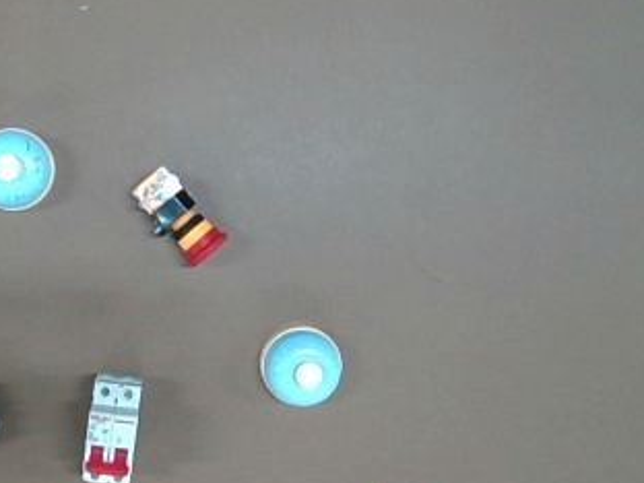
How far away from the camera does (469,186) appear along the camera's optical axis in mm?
668

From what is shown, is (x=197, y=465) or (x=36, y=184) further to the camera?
(x=197, y=465)

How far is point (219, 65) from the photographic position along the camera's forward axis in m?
0.623

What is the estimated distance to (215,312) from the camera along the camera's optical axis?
2.080 ft

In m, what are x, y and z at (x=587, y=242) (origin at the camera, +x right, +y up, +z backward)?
(0.212, 0.000, -0.690)

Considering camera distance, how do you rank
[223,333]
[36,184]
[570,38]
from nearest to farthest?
[36,184] → [223,333] → [570,38]

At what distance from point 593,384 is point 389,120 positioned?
0.904 ft

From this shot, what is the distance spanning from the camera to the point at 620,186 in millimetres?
693

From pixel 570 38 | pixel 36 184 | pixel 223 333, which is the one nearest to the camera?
pixel 36 184

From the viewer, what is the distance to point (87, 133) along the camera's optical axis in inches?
23.83

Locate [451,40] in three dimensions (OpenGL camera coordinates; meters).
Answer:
(0.101, 0.161, -0.658)

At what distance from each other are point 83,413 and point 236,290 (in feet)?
0.514

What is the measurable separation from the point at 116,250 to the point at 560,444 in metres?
0.396

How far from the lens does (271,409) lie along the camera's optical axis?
64.8 cm

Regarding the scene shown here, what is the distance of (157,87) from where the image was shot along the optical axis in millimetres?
614

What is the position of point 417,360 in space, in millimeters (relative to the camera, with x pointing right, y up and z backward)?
(75, -96, -669)

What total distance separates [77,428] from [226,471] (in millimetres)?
124

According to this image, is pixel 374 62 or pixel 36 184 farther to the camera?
pixel 374 62

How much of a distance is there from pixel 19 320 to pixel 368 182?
298 millimetres

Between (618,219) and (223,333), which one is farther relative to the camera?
(618,219)

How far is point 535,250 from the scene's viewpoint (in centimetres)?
68.2

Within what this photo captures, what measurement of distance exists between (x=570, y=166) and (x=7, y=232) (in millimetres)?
456

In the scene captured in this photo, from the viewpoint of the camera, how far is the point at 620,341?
70.1 cm
